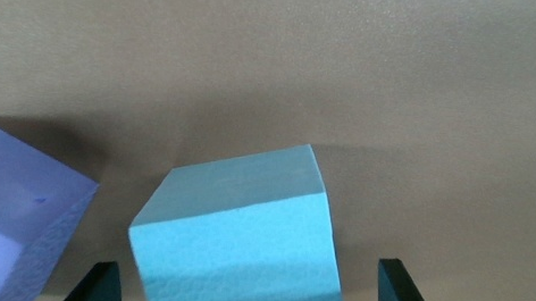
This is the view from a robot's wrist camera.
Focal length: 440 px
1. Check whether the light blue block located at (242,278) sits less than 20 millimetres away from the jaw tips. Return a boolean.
False
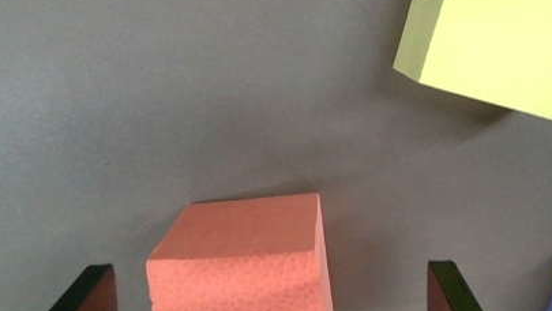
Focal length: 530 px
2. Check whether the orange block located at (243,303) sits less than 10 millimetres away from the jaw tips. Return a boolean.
False
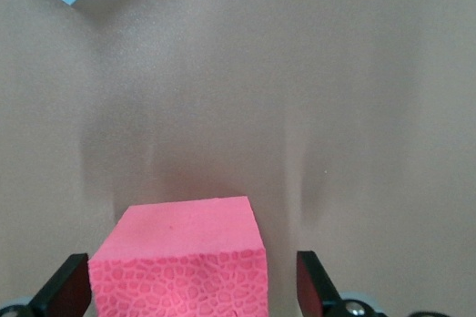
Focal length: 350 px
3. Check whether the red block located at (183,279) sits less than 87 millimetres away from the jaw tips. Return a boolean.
True
